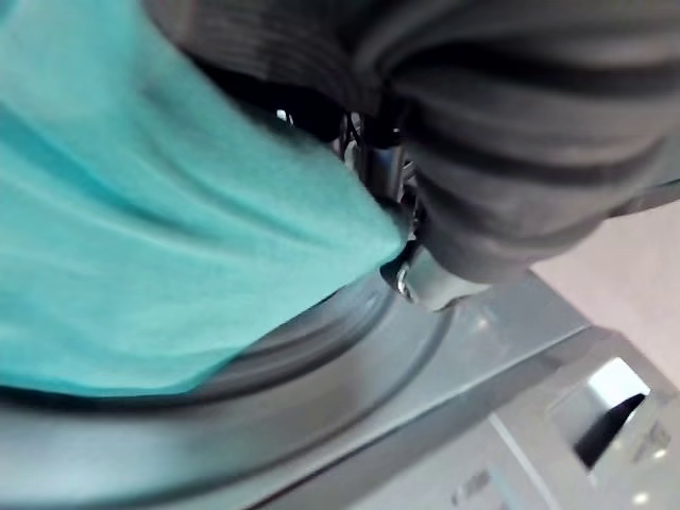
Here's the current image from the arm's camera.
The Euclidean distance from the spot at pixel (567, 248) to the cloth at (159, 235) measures 7.8cm.
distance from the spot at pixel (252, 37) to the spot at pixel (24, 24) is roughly 3.0cm
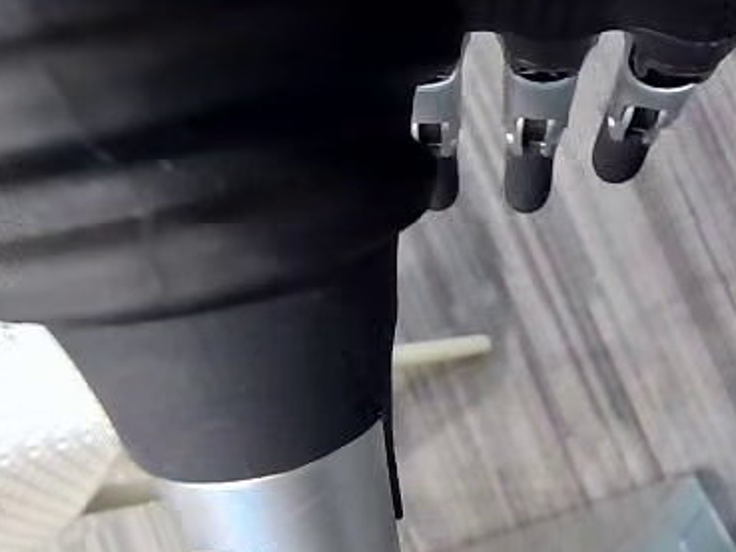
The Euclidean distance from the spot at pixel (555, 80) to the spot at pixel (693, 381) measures 55.9cm.
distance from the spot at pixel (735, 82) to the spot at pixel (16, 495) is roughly 70.5cm
